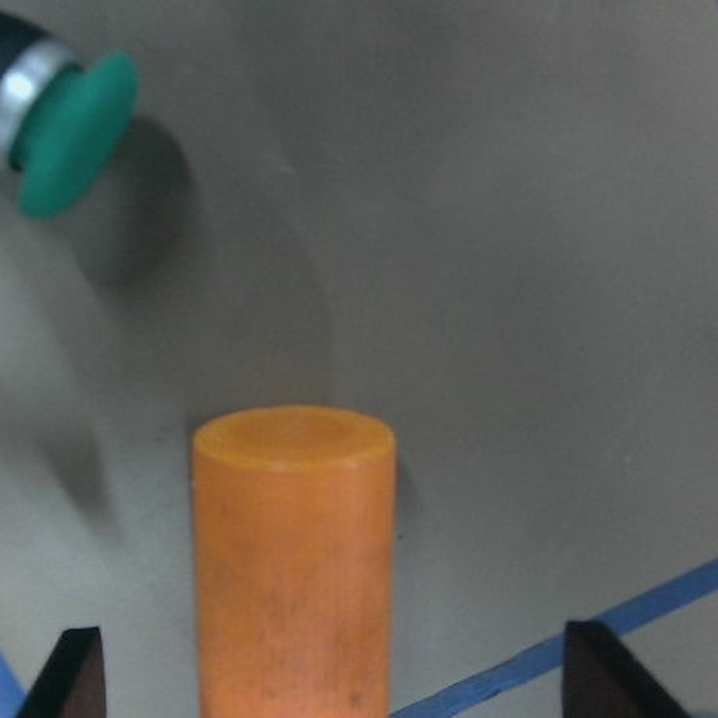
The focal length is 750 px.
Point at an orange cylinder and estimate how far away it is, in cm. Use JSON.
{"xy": [294, 482], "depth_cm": 15.1}
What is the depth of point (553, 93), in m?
0.184
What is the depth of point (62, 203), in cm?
15.4
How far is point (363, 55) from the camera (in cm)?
17.7
